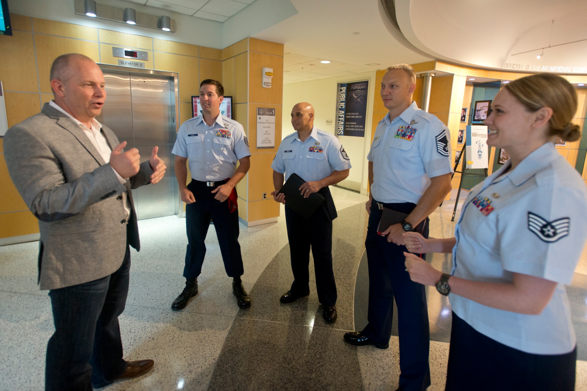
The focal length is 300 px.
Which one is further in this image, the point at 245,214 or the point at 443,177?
the point at 245,214

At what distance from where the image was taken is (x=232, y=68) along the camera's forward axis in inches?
191

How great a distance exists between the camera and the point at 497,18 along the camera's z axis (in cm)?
512

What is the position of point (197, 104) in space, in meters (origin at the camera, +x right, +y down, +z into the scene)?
(-1.54, -1.47, 4.89)

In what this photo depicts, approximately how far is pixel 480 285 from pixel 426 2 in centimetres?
421

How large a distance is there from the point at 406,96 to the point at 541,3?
4857 mm

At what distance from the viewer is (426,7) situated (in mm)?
3990

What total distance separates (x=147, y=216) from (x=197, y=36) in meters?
3.04

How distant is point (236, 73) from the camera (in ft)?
15.7

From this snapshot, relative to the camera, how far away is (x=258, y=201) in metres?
5.00

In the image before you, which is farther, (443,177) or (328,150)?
(328,150)

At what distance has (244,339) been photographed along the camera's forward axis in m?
2.32

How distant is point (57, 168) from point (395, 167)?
1.69m

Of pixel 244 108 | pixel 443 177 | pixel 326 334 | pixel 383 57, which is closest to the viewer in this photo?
pixel 443 177

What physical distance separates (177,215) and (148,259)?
1.81m

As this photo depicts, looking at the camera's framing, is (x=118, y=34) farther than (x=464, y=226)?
Yes

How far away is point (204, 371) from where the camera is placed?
2.02 m

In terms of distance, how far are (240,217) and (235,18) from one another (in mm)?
3125

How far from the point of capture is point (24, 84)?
378 centimetres

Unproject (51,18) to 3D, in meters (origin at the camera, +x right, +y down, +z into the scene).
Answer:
(-3.03, -2.21, 3.81)

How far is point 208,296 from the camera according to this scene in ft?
9.50

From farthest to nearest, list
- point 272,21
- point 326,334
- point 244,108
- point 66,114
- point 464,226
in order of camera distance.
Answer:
point 244,108, point 272,21, point 326,334, point 66,114, point 464,226

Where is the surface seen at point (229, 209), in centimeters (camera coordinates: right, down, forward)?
(-56, 12, 268)
